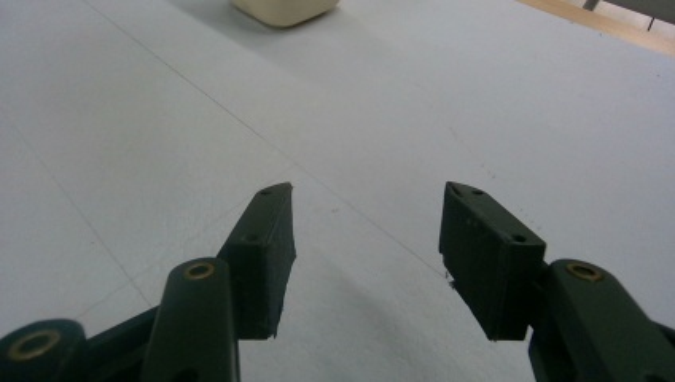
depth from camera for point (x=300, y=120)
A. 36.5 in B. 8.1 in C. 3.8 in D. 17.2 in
B

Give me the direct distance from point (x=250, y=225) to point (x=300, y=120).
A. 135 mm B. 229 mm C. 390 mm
A

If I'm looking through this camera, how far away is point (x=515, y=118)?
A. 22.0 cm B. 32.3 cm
A

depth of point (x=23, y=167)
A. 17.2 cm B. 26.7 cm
A

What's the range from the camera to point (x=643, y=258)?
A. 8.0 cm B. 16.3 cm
B

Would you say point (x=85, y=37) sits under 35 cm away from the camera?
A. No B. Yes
B

